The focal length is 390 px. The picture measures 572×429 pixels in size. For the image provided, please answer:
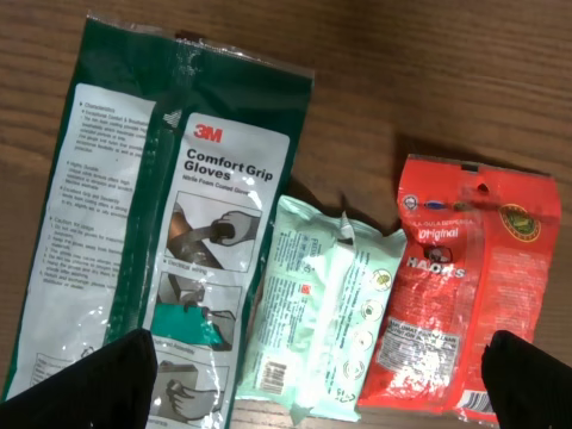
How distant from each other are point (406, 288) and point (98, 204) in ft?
0.609

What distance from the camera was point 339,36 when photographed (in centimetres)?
24.2

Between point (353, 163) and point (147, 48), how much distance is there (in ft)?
0.468

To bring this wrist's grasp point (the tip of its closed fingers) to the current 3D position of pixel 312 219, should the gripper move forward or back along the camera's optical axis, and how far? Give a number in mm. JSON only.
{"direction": "forward", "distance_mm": 137}

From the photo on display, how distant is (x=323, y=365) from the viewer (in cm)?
22.7

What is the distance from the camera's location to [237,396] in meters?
0.239

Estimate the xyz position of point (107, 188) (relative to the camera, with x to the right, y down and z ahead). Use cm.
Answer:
(-10.2, -1.5, 23.0)

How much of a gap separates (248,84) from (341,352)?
0.170 metres

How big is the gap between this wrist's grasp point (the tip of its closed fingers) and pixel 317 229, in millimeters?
134

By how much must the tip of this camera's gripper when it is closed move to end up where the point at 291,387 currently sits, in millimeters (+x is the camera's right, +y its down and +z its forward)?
(-3, 69, 135)

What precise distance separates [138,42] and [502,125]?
236 mm

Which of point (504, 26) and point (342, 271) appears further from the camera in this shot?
point (504, 26)

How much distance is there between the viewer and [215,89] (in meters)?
0.235

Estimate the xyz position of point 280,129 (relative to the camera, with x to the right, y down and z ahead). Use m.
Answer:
(-0.003, -0.052, 0.236)

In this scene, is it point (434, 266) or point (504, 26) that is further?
point (504, 26)

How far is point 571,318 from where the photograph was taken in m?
0.252

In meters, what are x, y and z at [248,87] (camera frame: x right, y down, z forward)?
(-0.022, -0.077, 0.237)

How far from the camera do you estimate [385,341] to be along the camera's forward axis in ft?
0.746

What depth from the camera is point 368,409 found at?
25.1cm

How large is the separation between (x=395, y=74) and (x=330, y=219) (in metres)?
0.103

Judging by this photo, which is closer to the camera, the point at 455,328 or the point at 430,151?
the point at 455,328

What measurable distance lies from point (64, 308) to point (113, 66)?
0.145m

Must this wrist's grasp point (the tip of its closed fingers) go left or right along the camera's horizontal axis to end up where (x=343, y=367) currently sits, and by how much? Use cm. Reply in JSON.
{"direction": "right", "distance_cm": 2.8}

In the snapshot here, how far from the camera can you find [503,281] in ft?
0.706

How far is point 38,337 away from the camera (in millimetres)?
236
